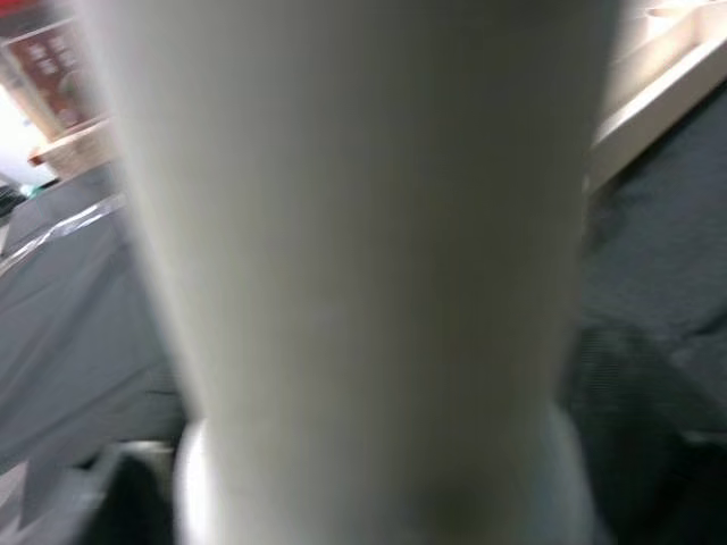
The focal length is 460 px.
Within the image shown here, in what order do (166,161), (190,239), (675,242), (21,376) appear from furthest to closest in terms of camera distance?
1. (21,376)
2. (675,242)
3. (166,161)
4. (190,239)

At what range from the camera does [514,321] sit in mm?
66

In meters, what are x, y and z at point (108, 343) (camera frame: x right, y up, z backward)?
(-0.200, -0.054, -0.351)

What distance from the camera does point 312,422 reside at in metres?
0.060

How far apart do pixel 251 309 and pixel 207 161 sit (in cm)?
3.0

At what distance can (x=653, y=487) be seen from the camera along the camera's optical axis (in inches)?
2.61

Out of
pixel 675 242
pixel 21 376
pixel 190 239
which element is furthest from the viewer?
pixel 21 376

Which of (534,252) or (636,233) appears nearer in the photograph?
(534,252)

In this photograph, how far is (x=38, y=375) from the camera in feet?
1.150

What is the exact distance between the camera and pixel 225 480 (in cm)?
6.7

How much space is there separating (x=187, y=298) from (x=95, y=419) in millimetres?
284

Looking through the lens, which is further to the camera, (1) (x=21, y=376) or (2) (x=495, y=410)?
(1) (x=21, y=376)

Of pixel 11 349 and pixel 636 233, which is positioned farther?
pixel 11 349

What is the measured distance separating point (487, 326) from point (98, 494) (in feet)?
0.165

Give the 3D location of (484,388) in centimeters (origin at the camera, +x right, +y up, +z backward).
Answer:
(1.6, -1.7, -6.5)

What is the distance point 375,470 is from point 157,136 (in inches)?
2.61

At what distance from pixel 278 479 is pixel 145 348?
0.310m

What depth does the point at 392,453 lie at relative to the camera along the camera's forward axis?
60 mm

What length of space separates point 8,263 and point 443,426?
2.125 ft

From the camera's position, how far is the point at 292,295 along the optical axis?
5.7cm

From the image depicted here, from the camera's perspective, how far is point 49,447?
0.940ft

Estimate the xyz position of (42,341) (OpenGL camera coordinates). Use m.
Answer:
(-0.276, -0.058, -0.386)

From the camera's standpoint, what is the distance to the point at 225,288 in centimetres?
6.1
